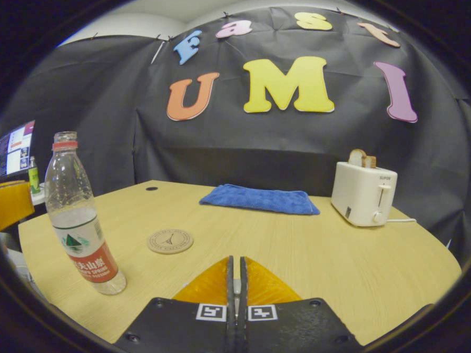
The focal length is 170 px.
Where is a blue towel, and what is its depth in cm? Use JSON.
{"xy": [285, 202], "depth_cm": 50.7}
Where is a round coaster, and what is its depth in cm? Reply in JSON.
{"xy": [170, 241], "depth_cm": 29.1}
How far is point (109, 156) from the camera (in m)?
0.782
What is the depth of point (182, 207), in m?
0.490
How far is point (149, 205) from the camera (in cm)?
48.6
